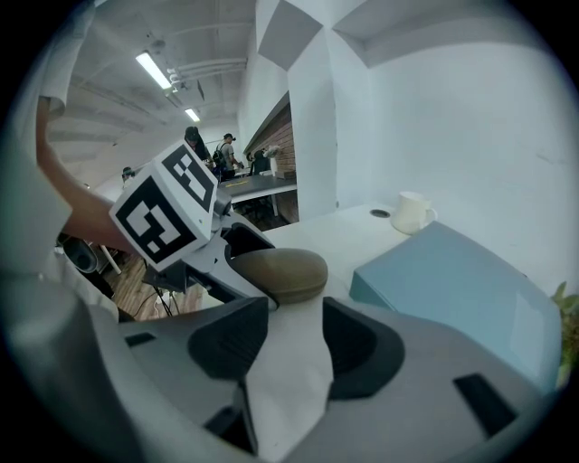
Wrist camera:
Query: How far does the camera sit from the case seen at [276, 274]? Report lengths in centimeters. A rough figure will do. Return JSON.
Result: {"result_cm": 16}
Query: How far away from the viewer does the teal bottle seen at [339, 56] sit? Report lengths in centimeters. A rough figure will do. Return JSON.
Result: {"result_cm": null}
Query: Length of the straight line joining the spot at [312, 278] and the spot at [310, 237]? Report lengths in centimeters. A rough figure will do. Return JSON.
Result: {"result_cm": 18}
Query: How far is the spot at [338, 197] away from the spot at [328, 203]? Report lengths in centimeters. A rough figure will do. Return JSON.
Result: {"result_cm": 7}
